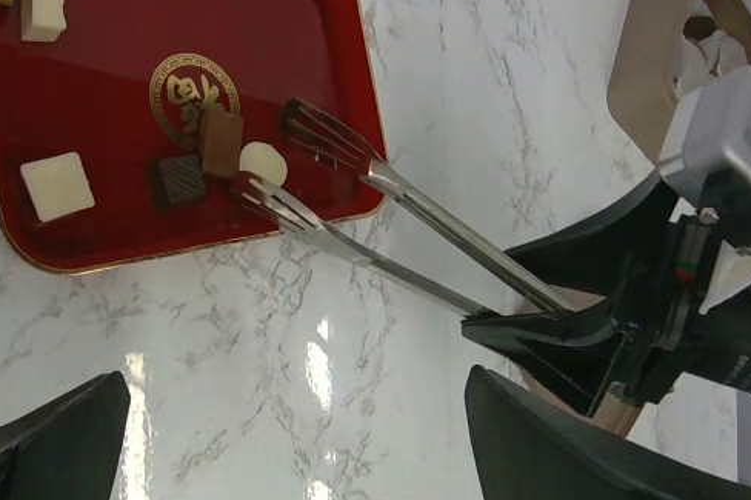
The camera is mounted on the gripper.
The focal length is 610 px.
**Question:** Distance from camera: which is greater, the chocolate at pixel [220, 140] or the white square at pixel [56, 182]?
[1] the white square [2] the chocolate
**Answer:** [2] the chocolate

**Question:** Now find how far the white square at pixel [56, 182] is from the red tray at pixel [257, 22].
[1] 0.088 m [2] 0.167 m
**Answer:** [2] 0.167 m

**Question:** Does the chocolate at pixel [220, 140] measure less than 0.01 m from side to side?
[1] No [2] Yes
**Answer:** [1] No

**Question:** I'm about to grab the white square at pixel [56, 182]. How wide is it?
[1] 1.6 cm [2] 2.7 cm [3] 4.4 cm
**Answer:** [2] 2.7 cm

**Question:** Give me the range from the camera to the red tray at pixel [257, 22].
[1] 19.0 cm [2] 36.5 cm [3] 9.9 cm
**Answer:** [2] 36.5 cm

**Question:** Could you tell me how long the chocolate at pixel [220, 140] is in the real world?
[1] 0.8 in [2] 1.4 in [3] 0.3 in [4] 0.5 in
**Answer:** [2] 1.4 in

